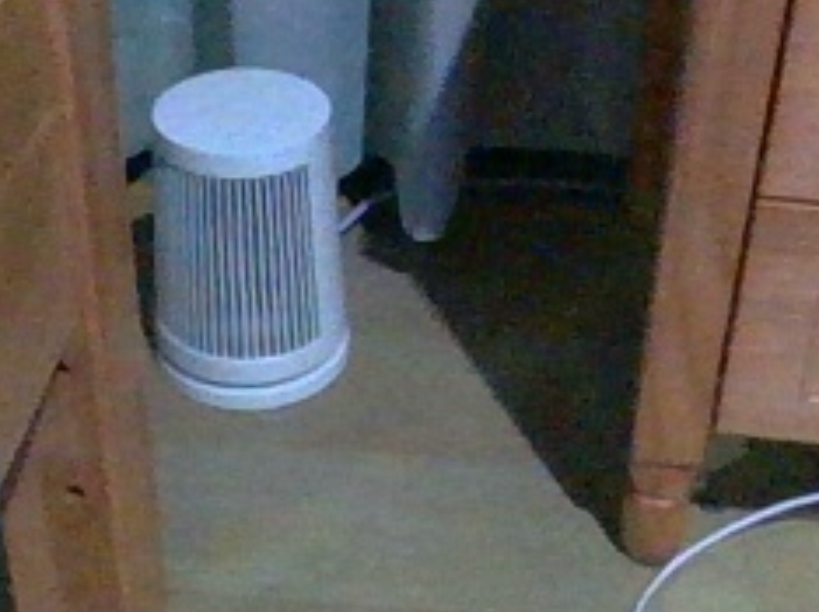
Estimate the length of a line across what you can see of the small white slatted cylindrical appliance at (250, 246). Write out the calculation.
True span: about 21.8 cm
Endpoints: (250, 68), (250, 407)
Apparent span = 407 - 68 = 339 px
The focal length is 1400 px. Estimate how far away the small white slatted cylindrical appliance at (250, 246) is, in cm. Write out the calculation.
Distance = focal length * true span / apparent span = 1400 * 21.8 / 339 = 90.0 cm
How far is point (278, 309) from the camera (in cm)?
87.8
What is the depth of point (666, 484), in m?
0.754
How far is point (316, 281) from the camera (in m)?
0.887
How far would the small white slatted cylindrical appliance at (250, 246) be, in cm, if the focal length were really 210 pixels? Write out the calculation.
Distance = focal length * true span / apparent span = 210 * 21.8 / 339 = 13.5 cm
